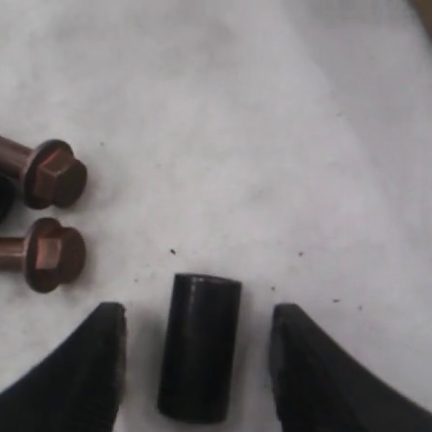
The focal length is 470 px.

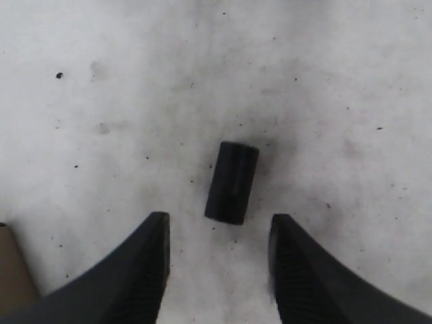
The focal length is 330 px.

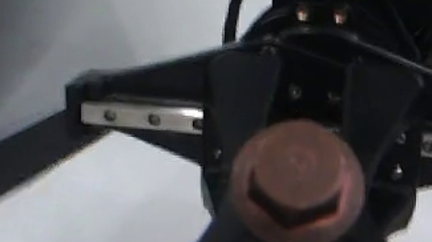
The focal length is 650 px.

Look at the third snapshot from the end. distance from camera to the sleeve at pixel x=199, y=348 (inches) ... 4.7
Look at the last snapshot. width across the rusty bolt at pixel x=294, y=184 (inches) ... 0.7
